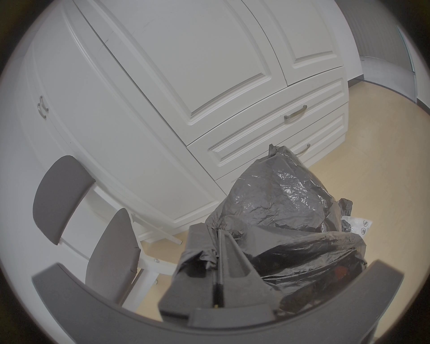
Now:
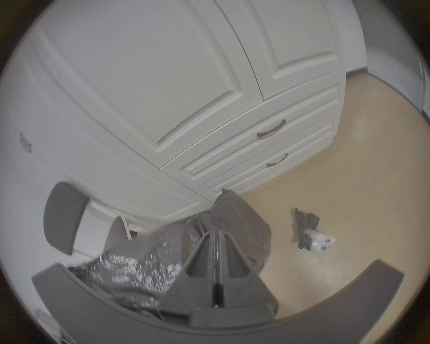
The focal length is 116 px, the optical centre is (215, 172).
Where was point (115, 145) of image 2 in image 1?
[145, 111]
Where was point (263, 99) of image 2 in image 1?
[287, 85]
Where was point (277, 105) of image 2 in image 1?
[298, 91]
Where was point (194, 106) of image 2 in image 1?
[231, 82]
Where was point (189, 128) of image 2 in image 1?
[225, 102]
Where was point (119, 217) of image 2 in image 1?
[125, 209]
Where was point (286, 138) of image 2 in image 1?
[307, 126]
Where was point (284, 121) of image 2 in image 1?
[305, 106]
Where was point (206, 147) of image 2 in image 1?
[238, 124]
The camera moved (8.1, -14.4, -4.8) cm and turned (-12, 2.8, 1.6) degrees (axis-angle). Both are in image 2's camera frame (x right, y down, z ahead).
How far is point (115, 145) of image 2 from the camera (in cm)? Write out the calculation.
Same point in image 1: (145, 111)
Lens distortion: too large to triangulate
Estimated depth ≈ 28.0 cm
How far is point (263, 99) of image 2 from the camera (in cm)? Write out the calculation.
Same point in image 1: (287, 85)
Lens distortion: too large to triangulate
Estimated depth ≈ 27.9 cm
